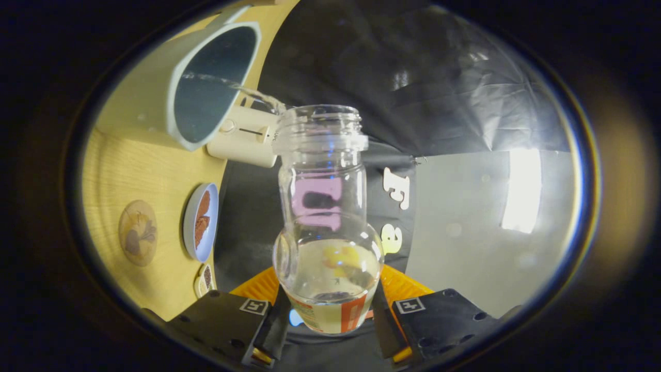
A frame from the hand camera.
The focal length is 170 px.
Determine whether point <424, 92> is positioned at a distance of less than 400mm from the camera.

no

What depth would a depth sensor at the camera report for point <313, 246> in millimetres?

81mm

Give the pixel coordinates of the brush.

no brush in view

How far does the camera sit from the bottle in millimetres?

80mm

